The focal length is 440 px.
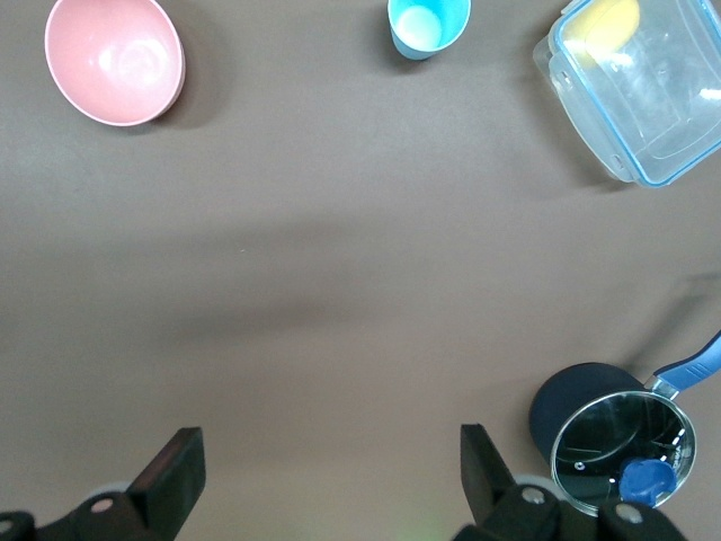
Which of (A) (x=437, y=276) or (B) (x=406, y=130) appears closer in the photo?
(B) (x=406, y=130)

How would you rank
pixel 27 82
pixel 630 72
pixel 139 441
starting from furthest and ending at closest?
1. pixel 139 441
2. pixel 27 82
3. pixel 630 72

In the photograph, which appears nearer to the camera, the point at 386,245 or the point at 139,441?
the point at 386,245

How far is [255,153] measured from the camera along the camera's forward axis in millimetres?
509

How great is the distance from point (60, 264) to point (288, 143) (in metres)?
0.324

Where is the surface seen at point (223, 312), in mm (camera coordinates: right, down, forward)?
(-178, 52, 554)

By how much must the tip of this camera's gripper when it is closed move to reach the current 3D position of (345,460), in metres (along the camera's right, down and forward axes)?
(-0.014, 0.203, 0.444)

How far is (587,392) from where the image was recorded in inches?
20.15

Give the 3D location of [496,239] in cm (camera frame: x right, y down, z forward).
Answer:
(16.3, -4.0, 53.4)

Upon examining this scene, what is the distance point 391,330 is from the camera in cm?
56.2

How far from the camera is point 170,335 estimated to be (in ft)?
1.843

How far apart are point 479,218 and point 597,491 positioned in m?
0.374

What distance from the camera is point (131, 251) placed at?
1.757 ft

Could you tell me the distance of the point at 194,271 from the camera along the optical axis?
1.777ft

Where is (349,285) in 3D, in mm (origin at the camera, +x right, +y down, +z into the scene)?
(-17, 17, 547)

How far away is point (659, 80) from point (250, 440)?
0.652 metres

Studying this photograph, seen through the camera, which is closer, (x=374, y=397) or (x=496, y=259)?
(x=496, y=259)

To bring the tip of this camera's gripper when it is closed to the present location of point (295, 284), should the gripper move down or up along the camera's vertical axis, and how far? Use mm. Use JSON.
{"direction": "up", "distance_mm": 44}

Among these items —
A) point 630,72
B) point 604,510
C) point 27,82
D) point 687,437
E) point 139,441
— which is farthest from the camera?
point 139,441

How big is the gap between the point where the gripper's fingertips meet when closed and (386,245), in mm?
385

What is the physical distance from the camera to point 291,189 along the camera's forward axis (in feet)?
1.703

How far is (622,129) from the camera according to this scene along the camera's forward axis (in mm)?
441

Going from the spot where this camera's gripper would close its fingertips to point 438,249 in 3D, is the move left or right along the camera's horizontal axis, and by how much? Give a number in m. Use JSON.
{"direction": "right", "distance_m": 0.103}

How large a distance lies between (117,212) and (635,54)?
1.977ft

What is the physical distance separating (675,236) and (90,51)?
71.2cm

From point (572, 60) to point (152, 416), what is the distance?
0.656 metres

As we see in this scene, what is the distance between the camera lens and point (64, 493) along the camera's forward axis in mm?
617
